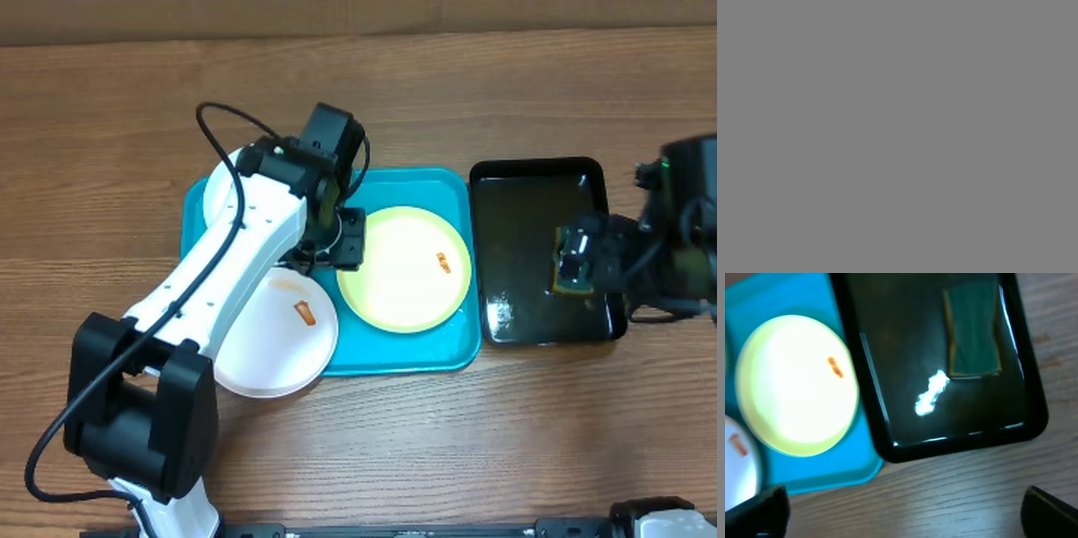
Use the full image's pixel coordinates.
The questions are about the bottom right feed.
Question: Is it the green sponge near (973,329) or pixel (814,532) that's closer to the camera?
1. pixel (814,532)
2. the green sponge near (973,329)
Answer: 2. the green sponge near (973,329)

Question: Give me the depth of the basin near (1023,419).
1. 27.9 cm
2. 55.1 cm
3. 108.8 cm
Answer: 1. 27.9 cm

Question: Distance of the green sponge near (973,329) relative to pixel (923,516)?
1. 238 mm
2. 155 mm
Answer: 1. 238 mm

